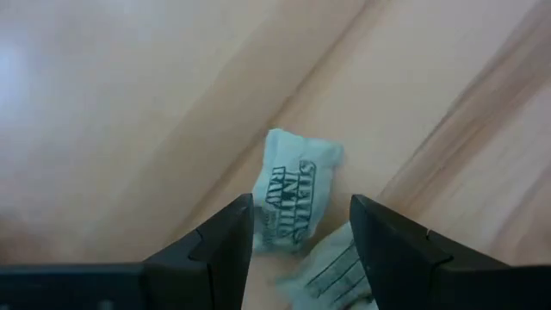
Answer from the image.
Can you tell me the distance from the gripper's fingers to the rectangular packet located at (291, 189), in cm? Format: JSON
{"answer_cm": 0.8}
